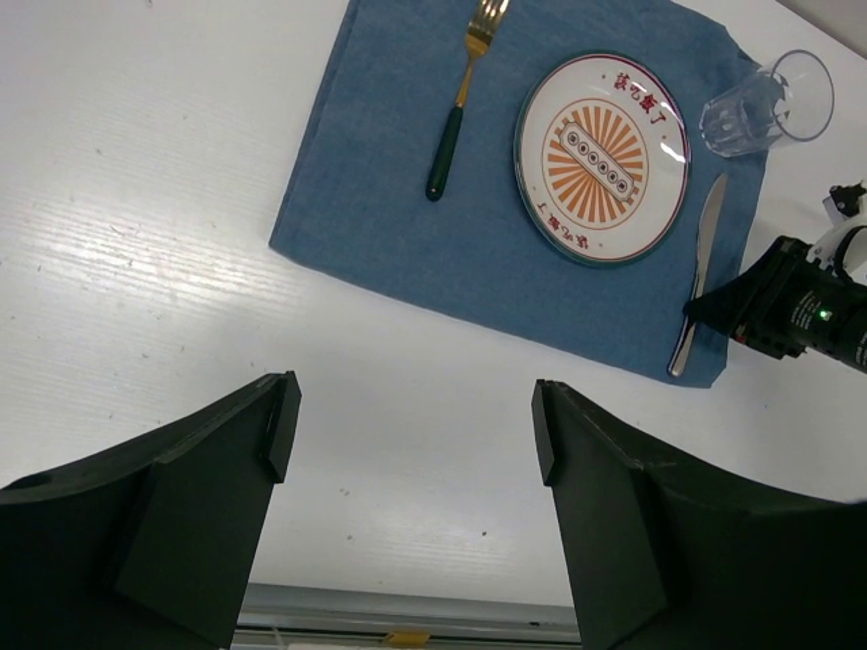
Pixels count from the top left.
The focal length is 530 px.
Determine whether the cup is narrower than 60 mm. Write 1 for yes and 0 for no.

0

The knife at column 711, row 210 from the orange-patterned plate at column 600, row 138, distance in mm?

Estimated: 157 mm.

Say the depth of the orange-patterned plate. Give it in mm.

Somewhere near 511 mm.

